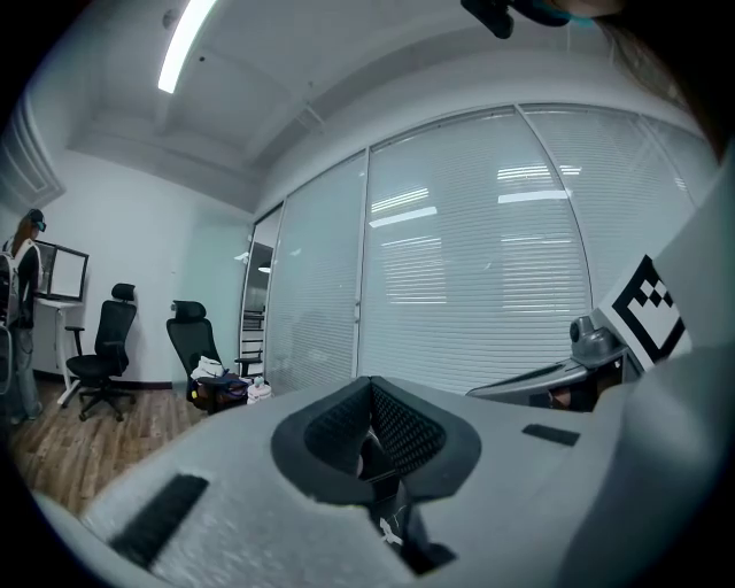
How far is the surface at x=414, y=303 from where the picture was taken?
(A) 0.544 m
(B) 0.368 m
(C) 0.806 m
(C) 0.806 m
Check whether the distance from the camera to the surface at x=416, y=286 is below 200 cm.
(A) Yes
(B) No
(A) Yes
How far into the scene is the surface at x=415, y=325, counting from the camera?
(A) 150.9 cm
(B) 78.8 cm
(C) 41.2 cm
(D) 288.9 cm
(B) 78.8 cm
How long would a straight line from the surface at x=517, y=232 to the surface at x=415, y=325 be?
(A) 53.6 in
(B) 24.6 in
(B) 24.6 in
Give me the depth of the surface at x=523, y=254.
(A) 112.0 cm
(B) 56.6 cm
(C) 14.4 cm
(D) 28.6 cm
(B) 56.6 cm
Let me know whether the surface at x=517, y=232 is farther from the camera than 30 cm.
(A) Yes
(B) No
(A) Yes
